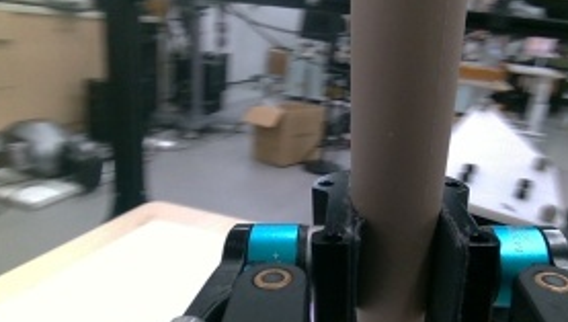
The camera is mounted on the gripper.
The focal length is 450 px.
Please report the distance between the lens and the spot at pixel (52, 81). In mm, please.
The camera is 3110 mm from the spot at pixel (52, 81).

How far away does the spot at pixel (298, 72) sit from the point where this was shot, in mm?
I'd estimate 3946 mm.

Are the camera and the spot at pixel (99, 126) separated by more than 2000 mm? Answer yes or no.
yes

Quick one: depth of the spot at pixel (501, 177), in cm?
The spot at pixel (501, 177) sits about 17.6 cm away.

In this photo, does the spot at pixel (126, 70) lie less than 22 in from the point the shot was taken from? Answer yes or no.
no

